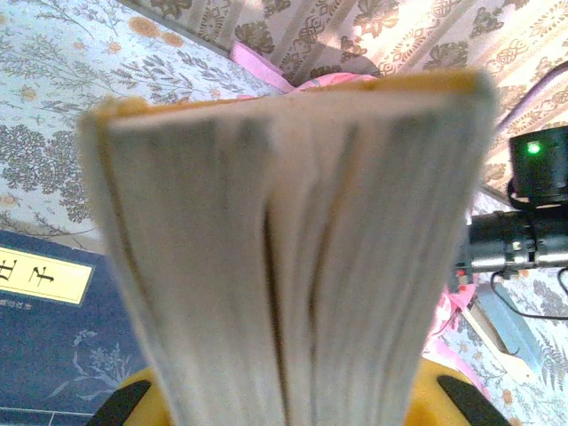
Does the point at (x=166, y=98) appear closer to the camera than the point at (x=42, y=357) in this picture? No.
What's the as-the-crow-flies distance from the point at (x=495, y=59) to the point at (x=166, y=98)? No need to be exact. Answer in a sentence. From the point at (x=495, y=59) to the point at (x=166, y=98) it is 508 mm.
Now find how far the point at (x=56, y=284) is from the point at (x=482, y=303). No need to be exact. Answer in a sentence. The point at (x=56, y=284) lies at a distance from the point at (x=482, y=303) of about 533 mm.
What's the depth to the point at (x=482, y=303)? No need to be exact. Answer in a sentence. From the viewpoint of this photo, the point at (x=482, y=303) is 507 mm away.
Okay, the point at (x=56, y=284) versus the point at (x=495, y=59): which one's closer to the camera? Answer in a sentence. Between the point at (x=495, y=59) and the point at (x=56, y=284), the nearer to the camera turns out to be the point at (x=56, y=284).
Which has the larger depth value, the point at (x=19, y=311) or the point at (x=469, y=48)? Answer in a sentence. Between the point at (x=19, y=311) and the point at (x=469, y=48), the object deeper in the scene is the point at (x=469, y=48).
